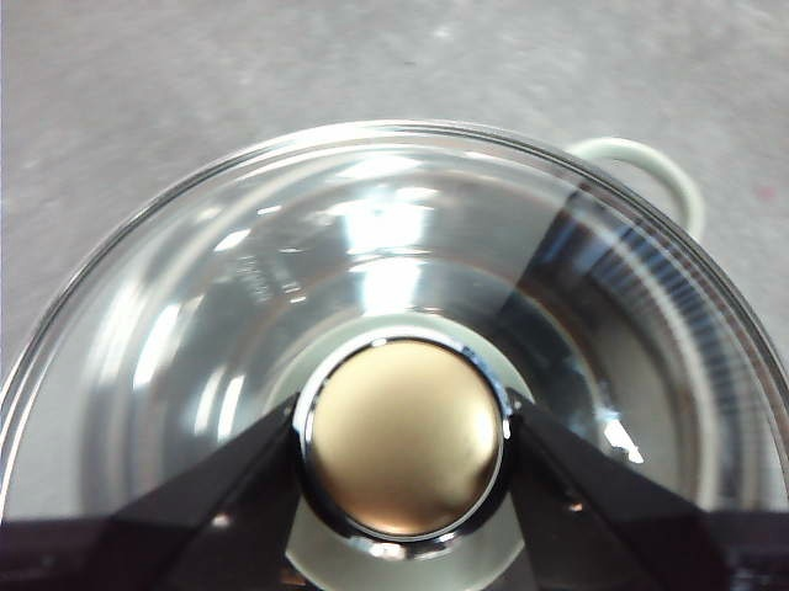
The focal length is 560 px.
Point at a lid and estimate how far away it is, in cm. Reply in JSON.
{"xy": [472, 234], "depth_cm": 19.5}
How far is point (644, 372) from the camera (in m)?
0.186
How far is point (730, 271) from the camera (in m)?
0.380
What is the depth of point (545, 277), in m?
0.195
